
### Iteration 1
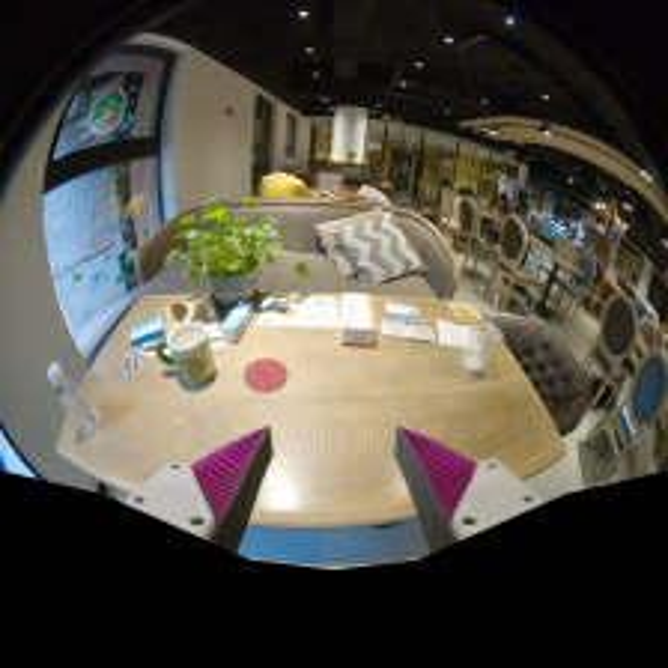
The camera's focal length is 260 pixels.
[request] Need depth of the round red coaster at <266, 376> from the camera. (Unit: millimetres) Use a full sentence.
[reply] The scene depth at the round red coaster at <266, 376> is 499 millimetres.
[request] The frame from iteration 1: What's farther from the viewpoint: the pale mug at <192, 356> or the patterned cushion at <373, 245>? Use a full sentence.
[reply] Between the patterned cushion at <373, 245> and the pale mug at <192, 356>, the one that lies farther from the camera is the patterned cushion.
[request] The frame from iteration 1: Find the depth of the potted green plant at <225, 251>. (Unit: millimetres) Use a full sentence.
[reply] From the lens, the potted green plant at <225, 251> is about 546 millimetres away.

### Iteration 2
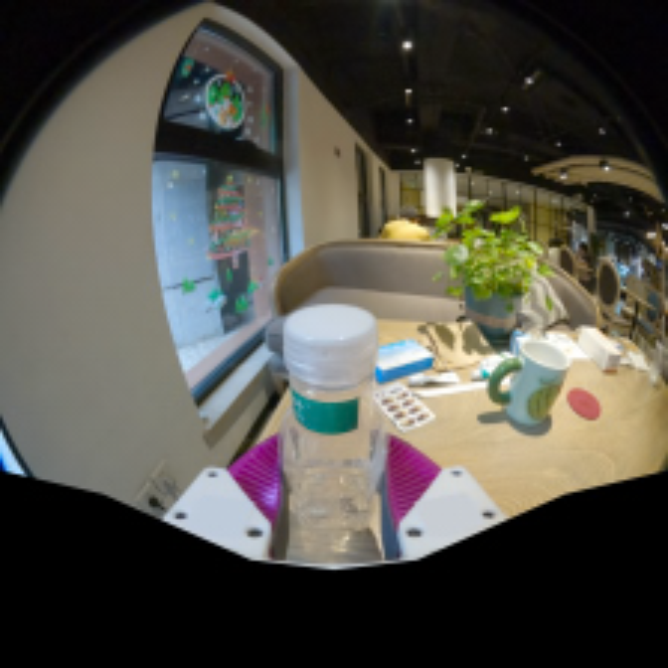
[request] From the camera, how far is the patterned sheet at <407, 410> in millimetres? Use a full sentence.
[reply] In this image, the depth of the patterned sheet at <407, 410> is roughly 333 millimetres.
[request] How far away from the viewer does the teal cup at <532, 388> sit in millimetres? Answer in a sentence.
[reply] The camera's distance to the teal cup at <532, 388> comes out to 250 millimetres.
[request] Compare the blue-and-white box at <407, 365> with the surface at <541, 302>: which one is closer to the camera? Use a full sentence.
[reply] Measured from the camera, the closer of the blue-and-white box at <407, 365> and the surface at <541, 302> is the blue-and-white box at <407, 365>.
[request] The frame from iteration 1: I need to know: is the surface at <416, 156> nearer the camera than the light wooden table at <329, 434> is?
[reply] no
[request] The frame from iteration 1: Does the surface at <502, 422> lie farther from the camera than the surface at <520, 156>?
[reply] no
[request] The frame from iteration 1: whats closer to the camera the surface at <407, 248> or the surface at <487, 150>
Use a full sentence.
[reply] Out of the surface at <407, 248> and the surface at <487, 150>, closest to the camera is the surface at <407, 248>.
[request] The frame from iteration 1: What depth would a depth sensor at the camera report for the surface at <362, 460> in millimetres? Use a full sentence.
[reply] Measured from the camera, the surface at <362, 460> is 372 millimetres away.
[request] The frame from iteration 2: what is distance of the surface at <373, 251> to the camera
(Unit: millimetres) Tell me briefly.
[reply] The surface at <373, 251> sits 1406 millimetres from the camera.
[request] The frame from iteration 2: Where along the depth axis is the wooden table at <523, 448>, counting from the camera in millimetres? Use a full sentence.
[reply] In camera coordinates, the wooden table at <523, 448> has a depth of 234 millimetres.
